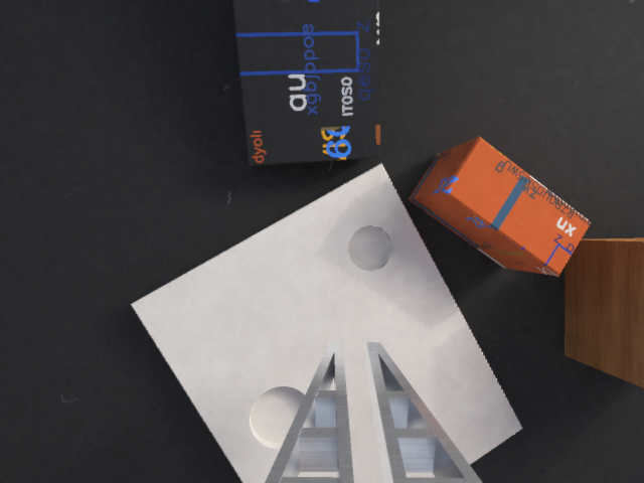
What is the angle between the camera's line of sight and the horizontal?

~81°

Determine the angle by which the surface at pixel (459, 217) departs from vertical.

~0°

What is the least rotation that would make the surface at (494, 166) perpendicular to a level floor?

~90°

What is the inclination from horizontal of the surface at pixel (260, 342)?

~0°

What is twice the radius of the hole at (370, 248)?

~2.0cm

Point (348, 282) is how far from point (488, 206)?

~6.4cm

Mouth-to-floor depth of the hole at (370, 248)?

~0.3cm

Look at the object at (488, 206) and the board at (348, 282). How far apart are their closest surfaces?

~0.6cm

